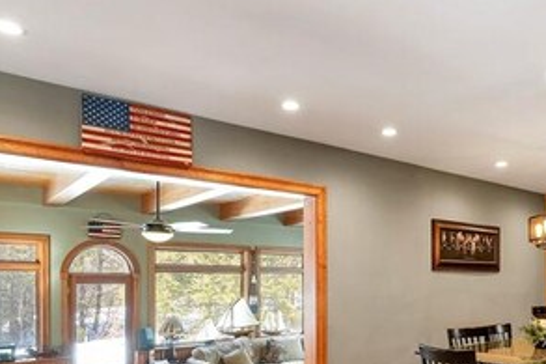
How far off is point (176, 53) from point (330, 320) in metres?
2.47

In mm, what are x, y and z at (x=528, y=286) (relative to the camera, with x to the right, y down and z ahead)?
(3270, 1315, 6127)

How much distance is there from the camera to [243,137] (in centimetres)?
430

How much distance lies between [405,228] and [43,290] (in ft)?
16.9

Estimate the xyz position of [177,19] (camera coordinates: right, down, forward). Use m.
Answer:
(-0.40, -0.72, 2.71)

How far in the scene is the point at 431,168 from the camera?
5.41 m

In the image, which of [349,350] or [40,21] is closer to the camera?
[40,21]

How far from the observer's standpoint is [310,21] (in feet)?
8.51

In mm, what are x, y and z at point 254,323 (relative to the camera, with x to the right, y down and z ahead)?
(-272, 2315, 8504)

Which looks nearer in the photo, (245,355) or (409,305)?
(409,305)

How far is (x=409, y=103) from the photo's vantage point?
3565 millimetres

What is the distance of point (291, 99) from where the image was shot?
3.66 meters

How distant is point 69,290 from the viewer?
7.85 metres

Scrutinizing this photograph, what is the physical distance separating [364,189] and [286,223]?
15.9 ft

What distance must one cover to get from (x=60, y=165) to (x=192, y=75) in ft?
3.52

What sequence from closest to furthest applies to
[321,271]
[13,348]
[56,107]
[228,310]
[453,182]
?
1. [56,107]
2. [321,271]
3. [453,182]
4. [13,348]
5. [228,310]

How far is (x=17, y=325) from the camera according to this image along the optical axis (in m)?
7.56

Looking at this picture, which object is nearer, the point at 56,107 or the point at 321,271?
the point at 56,107

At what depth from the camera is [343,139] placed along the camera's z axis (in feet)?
14.8

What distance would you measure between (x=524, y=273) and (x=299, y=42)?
15.9 ft

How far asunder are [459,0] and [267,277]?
773 cm

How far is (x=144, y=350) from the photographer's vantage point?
316 inches

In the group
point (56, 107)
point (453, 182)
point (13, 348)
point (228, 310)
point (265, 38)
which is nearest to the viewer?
point (265, 38)
